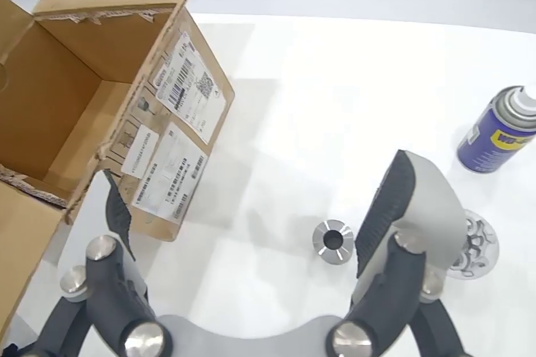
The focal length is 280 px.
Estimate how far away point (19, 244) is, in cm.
21.8
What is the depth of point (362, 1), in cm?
132.1
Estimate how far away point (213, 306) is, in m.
0.31
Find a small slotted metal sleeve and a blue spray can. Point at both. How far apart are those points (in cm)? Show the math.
Small slotted metal sleeve: at (333, 241), depth ~ 28.4 cm
Blue spray can: at (506, 129), depth ~ 21.3 cm
Gap across the image ~ 16.9 cm
Depth gap = 28.4 - 21.3 = 7.1 cm
Straight-line distance = sqrt(gap across the image**2 + depth gap**2) = sqrt(16.9**2 + 7.1**2) = 18.3 cm
